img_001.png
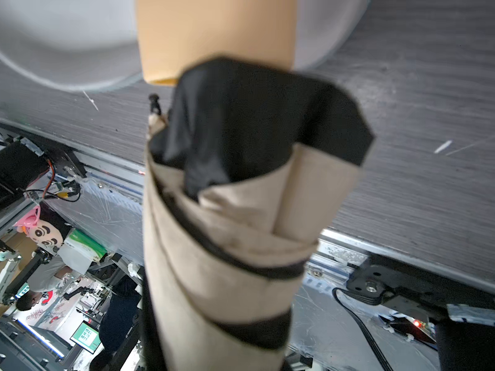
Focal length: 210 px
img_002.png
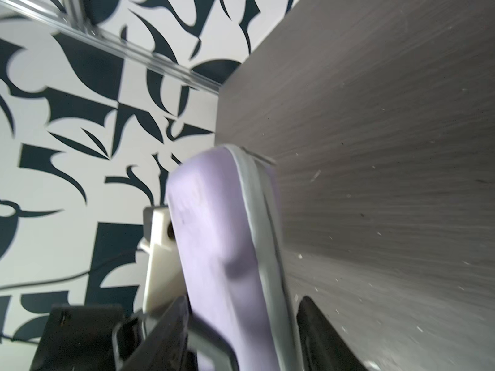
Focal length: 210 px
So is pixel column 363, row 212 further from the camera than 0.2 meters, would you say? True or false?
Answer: True
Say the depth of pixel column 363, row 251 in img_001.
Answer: About 0.208 meters
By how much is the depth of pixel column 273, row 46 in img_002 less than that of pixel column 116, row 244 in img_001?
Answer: 0.135 meters
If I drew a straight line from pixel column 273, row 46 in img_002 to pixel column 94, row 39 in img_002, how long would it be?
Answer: About 0.491 meters
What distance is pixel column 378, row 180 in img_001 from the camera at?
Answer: About 0.151 meters
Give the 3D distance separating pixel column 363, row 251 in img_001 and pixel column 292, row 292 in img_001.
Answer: About 0.175 meters
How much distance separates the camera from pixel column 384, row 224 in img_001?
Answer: About 0.176 meters
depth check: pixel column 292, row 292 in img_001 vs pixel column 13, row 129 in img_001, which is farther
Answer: Pixel column 13, row 129 in img_001
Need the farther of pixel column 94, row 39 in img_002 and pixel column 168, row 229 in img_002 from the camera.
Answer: Pixel column 94, row 39 in img_002
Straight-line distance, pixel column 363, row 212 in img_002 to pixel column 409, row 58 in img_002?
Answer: About 0.164 meters
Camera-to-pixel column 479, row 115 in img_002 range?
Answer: About 0.170 meters
